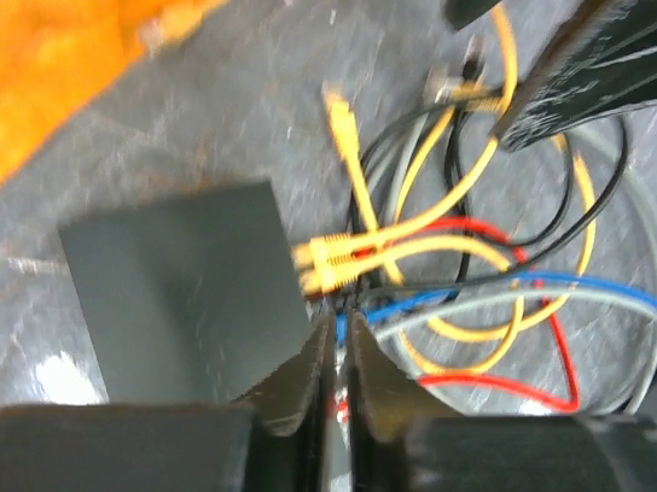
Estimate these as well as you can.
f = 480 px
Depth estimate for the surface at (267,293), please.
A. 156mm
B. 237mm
B
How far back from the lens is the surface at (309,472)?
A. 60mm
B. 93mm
A
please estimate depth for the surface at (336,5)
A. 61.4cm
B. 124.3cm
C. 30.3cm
C
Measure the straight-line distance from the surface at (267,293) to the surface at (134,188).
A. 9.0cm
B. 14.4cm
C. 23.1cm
A
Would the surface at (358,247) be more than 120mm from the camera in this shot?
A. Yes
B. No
A
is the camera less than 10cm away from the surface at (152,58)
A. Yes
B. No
B
